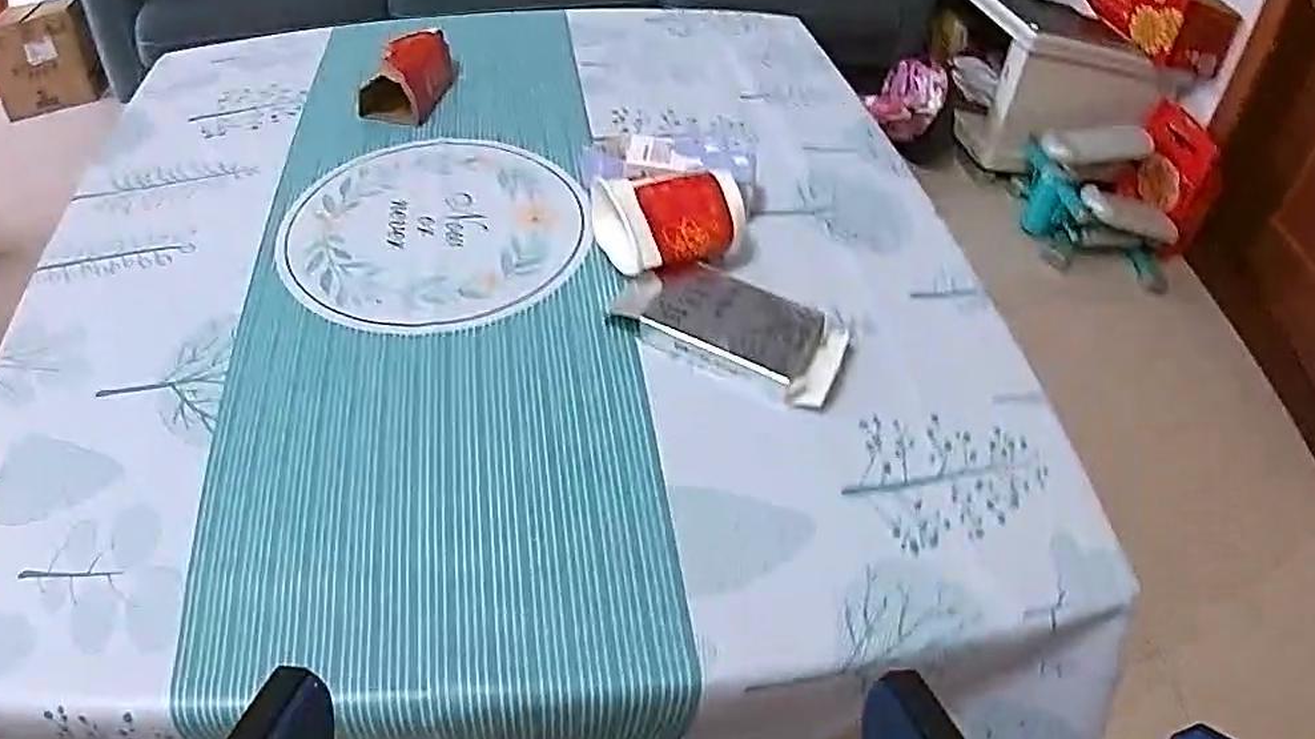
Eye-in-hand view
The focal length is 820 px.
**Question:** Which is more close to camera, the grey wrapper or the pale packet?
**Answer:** The grey wrapper is the nearer one.

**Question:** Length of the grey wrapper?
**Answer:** I'd guess 13 centimetres.

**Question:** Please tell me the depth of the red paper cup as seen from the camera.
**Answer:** It's 46 centimetres away.

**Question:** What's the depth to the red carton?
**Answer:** Around 57 centimetres.

